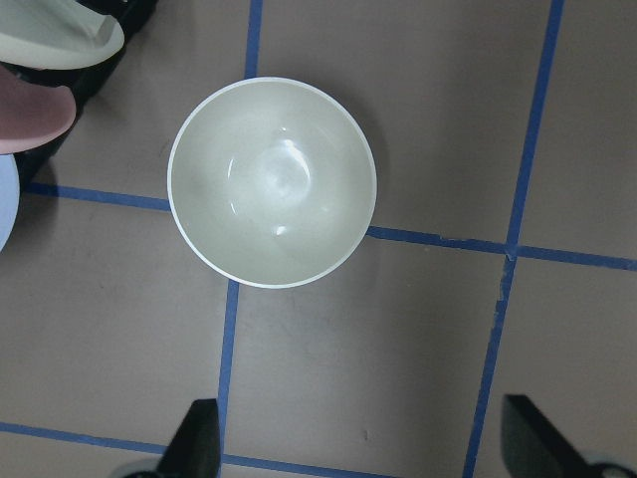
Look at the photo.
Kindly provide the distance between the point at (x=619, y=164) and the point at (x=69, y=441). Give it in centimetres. about 56.4 cm
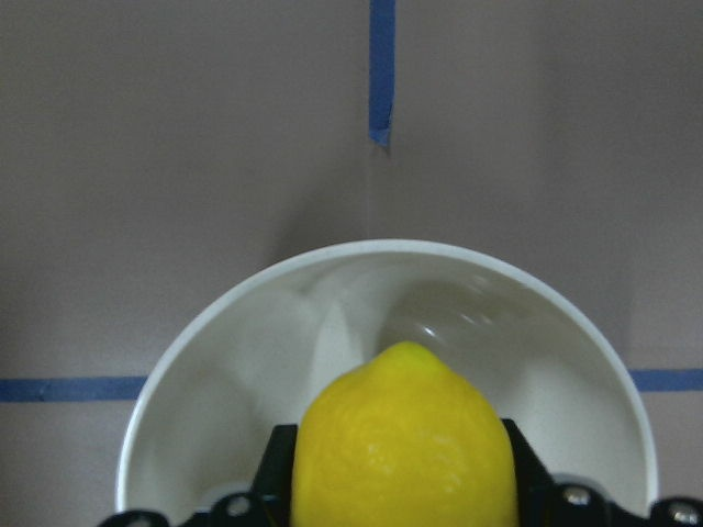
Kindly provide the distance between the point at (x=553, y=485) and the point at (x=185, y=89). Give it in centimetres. about 18.0 cm
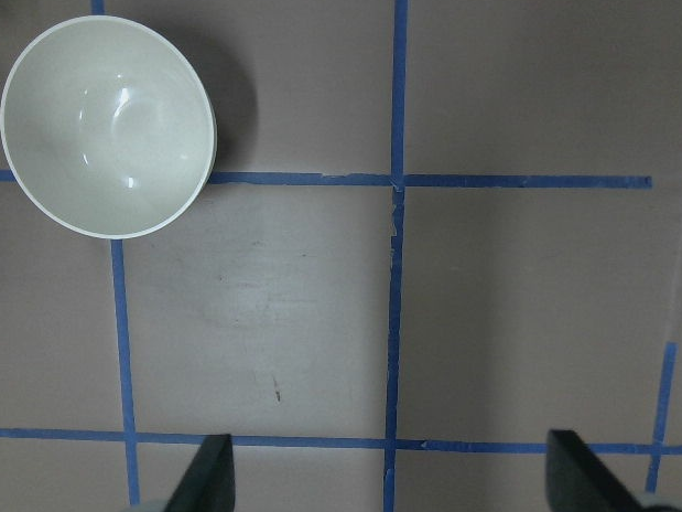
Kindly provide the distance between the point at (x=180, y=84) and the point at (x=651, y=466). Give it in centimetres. about 52.0 cm
